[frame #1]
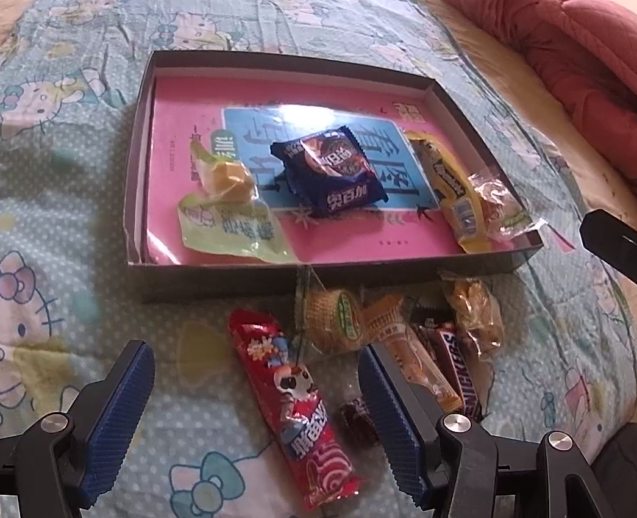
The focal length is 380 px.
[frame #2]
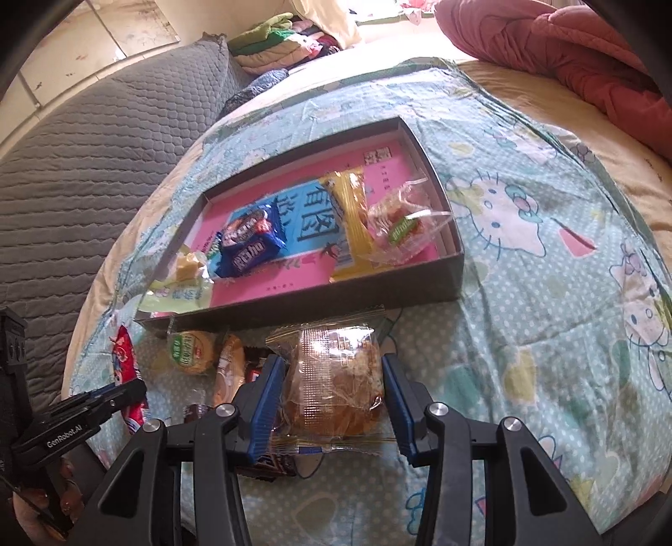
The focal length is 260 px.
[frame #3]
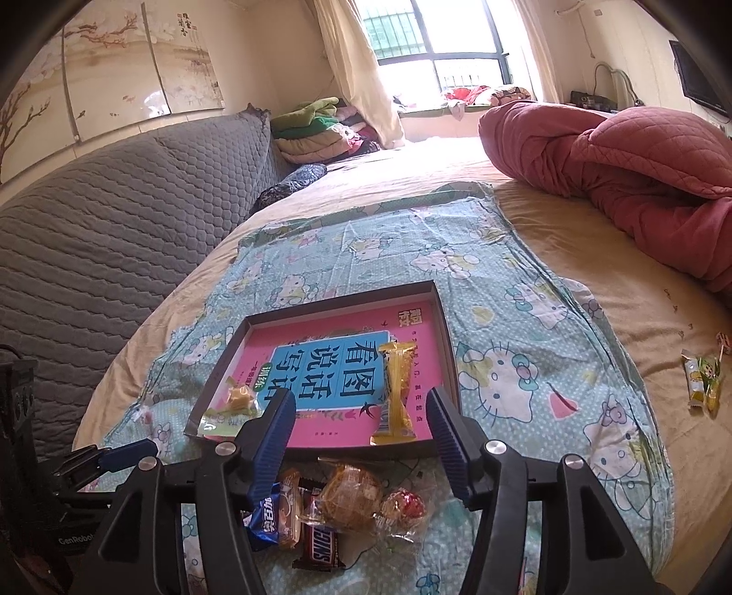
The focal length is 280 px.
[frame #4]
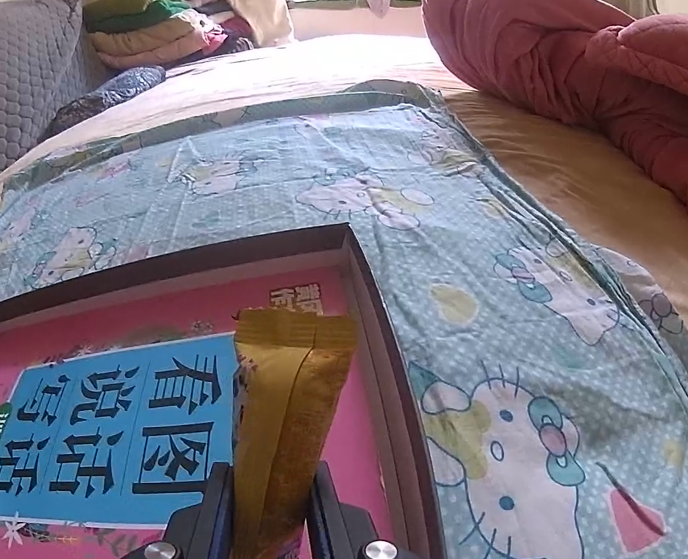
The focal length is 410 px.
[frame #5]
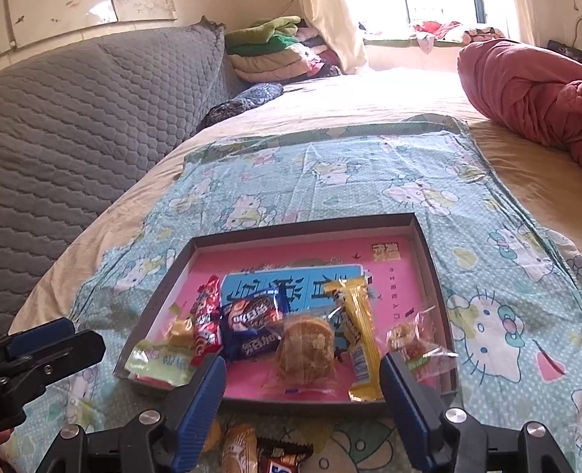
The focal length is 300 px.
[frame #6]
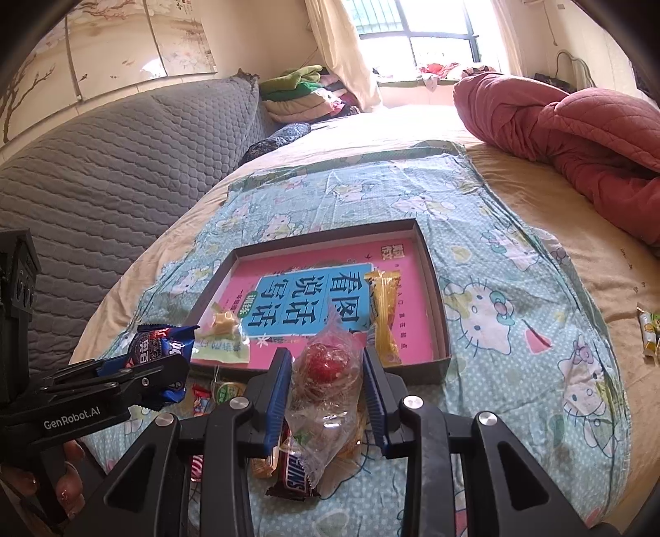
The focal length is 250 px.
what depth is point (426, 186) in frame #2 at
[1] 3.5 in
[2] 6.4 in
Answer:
[2] 6.4 in
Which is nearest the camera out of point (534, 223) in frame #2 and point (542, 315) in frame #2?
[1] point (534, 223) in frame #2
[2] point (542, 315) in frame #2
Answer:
[2] point (542, 315) in frame #2
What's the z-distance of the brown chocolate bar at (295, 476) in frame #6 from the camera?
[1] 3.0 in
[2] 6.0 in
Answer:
[2] 6.0 in
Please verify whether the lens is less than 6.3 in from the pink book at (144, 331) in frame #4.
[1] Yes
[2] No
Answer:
[2] No
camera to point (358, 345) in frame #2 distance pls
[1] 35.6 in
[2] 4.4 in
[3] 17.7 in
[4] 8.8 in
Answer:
[2] 4.4 in
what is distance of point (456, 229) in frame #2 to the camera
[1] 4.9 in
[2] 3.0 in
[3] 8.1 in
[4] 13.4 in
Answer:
[1] 4.9 in
